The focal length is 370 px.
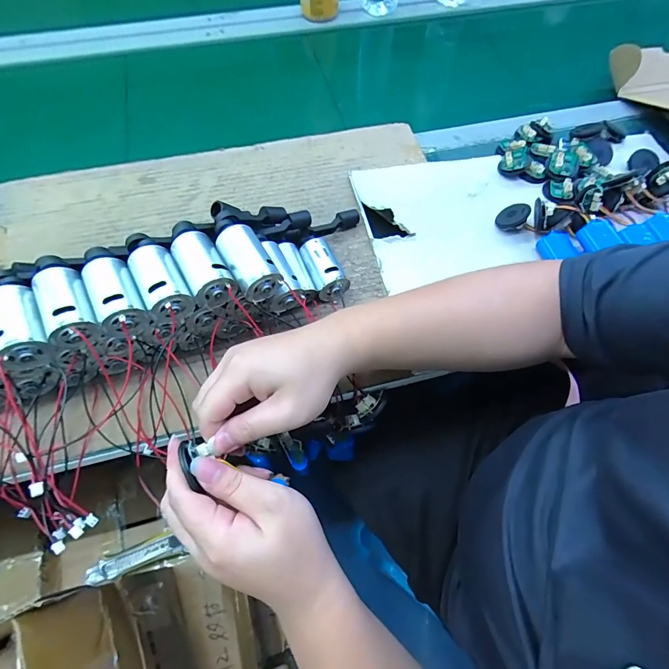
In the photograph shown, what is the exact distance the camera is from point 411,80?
0.767 meters

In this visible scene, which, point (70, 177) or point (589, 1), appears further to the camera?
point (589, 1)

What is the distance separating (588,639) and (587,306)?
0.213 m

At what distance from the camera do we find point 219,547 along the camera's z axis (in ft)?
0.746

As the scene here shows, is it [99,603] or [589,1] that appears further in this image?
[589,1]

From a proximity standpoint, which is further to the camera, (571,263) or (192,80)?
(192,80)

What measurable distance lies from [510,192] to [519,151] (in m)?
0.054

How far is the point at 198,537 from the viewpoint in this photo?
0.752 feet

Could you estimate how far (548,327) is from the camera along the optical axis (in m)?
0.312

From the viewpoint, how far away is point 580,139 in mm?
489

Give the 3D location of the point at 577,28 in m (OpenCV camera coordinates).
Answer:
(0.501, -0.631, 0.763)

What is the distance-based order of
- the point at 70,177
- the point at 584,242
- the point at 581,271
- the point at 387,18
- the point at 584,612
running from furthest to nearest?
the point at 387,18, the point at 70,177, the point at 584,242, the point at 581,271, the point at 584,612

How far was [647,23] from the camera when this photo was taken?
2.756 ft

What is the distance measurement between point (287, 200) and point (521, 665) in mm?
479

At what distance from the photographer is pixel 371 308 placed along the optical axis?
0.989ft

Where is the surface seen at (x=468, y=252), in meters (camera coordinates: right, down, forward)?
(0.157, -0.096, 0.434)

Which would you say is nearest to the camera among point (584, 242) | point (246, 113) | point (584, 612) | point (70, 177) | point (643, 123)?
point (584, 612)

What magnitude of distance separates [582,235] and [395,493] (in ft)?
1.202

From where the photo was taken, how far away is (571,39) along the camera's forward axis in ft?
2.563

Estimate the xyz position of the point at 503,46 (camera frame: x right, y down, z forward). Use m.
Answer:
(0.331, -0.565, 0.726)

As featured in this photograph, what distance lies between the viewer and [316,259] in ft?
1.241

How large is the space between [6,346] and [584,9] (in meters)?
1.076

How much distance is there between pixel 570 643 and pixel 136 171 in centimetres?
60.0
